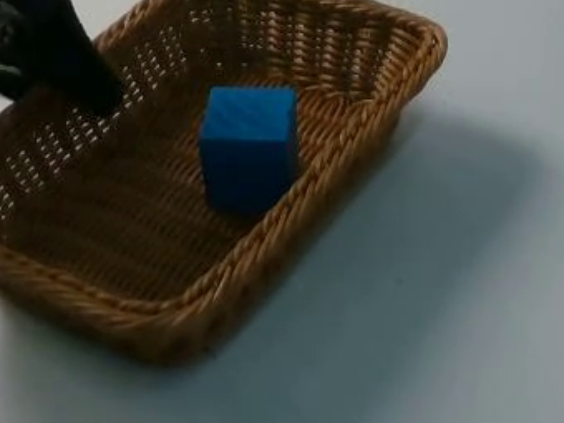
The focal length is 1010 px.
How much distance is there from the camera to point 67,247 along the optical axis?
0.578 meters

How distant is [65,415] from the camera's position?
19.58 inches

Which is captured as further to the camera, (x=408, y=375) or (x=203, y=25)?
(x=203, y=25)

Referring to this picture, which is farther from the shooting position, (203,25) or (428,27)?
(203,25)

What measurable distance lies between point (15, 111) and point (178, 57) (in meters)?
0.144

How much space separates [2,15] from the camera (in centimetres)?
51.4

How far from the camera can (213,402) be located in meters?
0.501

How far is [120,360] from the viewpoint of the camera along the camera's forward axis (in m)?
0.523

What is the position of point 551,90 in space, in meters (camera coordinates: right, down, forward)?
(0.177, -0.079, 0.691)

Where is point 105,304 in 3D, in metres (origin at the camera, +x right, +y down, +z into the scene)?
(-0.082, 0.043, 0.465)

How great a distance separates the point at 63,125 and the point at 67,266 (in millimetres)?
93

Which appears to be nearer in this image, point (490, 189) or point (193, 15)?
point (490, 189)

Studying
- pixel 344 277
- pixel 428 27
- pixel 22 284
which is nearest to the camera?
pixel 22 284

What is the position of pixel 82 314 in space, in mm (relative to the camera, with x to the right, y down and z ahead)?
(-94, 48, 467)

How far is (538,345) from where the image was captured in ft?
1.720

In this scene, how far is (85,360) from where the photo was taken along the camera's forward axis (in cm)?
52.4

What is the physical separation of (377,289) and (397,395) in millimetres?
73

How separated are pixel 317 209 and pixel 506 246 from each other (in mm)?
108

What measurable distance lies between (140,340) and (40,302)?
84 mm

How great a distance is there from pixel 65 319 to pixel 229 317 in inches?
3.44

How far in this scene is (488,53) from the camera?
0.726 meters

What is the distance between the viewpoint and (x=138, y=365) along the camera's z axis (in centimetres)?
52.0

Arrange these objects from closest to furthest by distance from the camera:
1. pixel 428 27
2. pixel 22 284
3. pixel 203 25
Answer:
pixel 22 284
pixel 428 27
pixel 203 25
